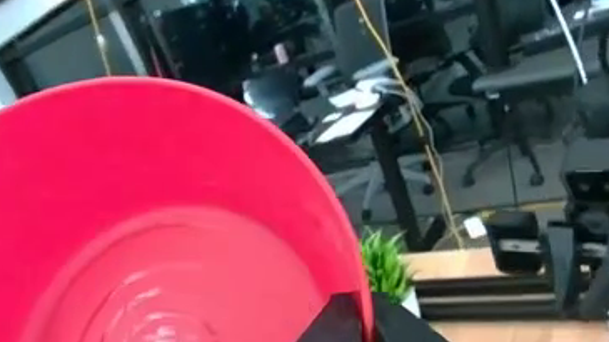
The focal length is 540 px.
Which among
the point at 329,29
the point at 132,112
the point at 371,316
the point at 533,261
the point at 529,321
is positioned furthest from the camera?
the point at 329,29

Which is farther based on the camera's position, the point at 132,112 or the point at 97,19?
the point at 97,19

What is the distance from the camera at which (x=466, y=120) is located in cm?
321.2

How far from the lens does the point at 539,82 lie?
112.5 cm

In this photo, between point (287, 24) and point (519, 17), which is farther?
point (287, 24)

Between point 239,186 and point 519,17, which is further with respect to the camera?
point 519,17

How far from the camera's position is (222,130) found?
0.436ft

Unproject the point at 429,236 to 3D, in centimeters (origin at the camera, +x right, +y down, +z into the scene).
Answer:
(56.4, 29.6, 240.9)

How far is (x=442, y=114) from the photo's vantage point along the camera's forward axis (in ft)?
10.667

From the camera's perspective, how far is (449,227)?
7.933ft

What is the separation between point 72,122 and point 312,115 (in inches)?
103.83

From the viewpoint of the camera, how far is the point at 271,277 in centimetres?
14.6

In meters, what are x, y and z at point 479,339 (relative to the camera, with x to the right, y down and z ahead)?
(0.216, 0.208, 0.644)

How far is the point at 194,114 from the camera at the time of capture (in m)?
0.134

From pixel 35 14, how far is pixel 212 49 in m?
1.403

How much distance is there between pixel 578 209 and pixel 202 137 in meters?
0.399

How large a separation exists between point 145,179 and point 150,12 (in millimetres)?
4142

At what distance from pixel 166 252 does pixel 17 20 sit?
15.489 ft

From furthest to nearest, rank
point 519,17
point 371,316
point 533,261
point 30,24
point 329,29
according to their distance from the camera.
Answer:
point 30,24 > point 329,29 > point 519,17 > point 533,261 > point 371,316

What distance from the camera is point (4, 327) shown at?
15.2 centimetres

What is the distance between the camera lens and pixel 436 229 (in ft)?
7.983

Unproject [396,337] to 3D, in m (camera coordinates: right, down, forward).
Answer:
(0.014, 0.026, 0.081)

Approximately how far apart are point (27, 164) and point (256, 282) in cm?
6.8
